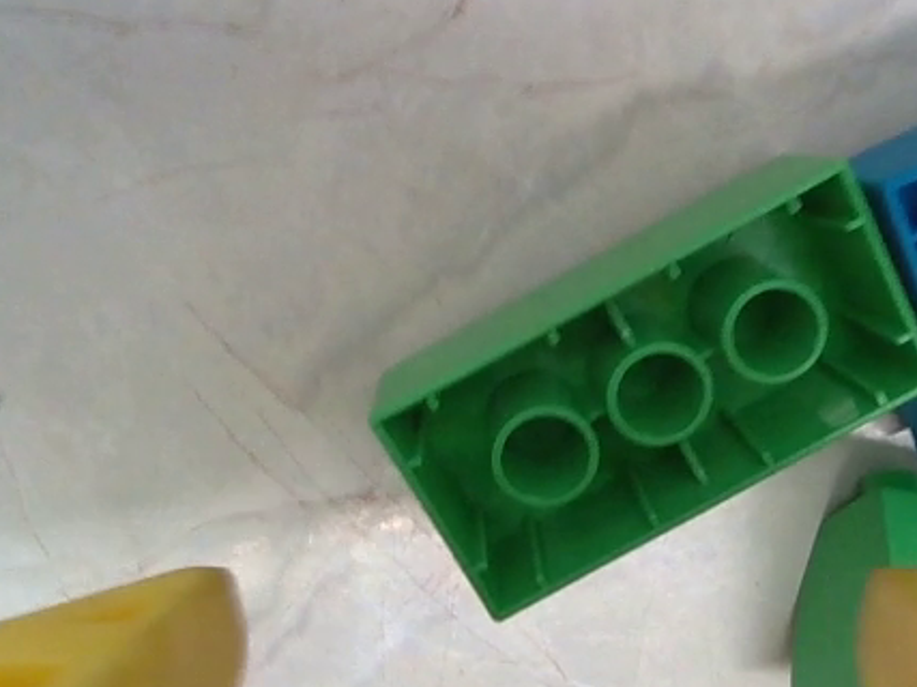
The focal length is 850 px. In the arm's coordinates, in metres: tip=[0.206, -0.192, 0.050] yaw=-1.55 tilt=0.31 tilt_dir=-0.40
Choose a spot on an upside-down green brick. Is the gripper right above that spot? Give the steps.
Upside-down green brick: at (653, 391)
Where the gripper would land: (531, 541)
Offset right in the picture: about 0.016 m
Offset up in the picture: about 0.019 m
Picture right, in the arm's axes = (cos(yaw), sin(yaw)) = (cos(-1.55), sin(-1.55)) = (0.021, -1.000)
Picture up, in the arm's axes = (-sin(yaw), cos(yaw)) = (1.000, 0.021)
Move = offset right * picture right + offset up * picture up = 0.016 * (0.021, -1.000) + 0.019 * (1.000, 0.021) = (0.019, -0.016) m
Goal = tip + move = (0.206, -0.192) + (0.019, -0.016) = (0.225, -0.208) m
Length of the move = sqrt(0.019^2 + (-0.016)^2) = 0.025 m
Lined up (within 0.02 m)? 0.025 >= 0.02, so no
